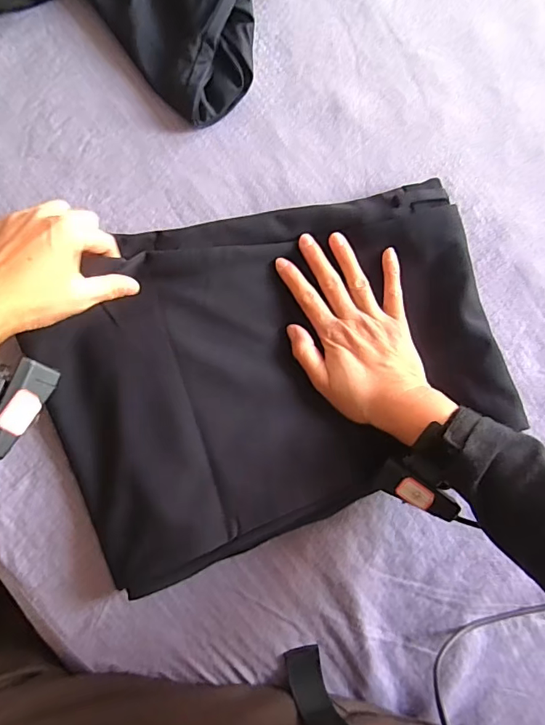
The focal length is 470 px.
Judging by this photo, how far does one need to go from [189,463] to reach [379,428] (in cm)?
16.0

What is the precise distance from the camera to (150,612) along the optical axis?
0.41 metres

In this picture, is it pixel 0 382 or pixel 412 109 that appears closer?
pixel 0 382

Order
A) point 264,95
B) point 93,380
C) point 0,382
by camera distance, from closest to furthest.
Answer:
point 0,382
point 93,380
point 264,95

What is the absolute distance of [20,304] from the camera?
1.028 feet

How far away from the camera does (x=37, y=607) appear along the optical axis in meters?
0.41

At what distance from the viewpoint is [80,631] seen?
0.41 meters

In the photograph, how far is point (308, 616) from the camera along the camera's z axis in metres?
0.42

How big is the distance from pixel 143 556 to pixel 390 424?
226mm

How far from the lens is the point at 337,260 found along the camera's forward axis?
1.344 ft

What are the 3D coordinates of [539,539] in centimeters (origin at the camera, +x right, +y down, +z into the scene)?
(17.5, 11.7, 31.0)

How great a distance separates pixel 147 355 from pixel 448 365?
25.5 cm

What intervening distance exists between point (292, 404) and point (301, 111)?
0.891 feet

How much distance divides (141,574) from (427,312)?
0.32m

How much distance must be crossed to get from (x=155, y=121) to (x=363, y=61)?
0.665 feet

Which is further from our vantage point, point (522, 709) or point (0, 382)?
point (522, 709)

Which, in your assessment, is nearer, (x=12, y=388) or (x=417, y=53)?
(x=12, y=388)

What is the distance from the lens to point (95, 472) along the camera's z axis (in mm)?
391

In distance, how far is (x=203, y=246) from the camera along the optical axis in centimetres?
40.5

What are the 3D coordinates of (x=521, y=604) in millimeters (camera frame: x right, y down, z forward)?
(227, 221, 430)

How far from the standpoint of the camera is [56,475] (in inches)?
15.89

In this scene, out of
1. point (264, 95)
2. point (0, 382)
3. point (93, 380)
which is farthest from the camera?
point (264, 95)

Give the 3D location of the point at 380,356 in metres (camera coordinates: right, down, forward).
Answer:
(0.091, -0.005, 0.398)
